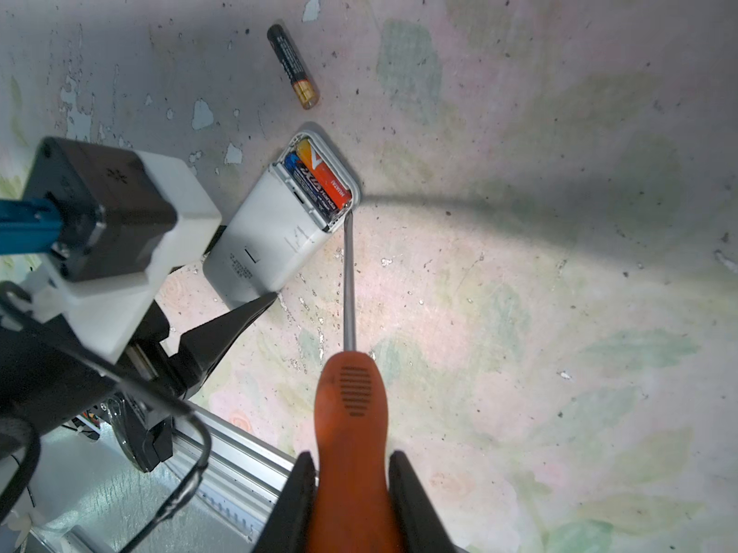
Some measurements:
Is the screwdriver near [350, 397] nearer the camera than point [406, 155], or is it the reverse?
the screwdriver near [350, 397]

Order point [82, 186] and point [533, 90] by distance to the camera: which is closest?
point [82, 186]

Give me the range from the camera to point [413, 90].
approx. 16.9 cm

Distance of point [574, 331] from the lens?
approx. 17.0 cm

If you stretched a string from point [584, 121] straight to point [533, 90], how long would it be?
approx. 2.6 cm

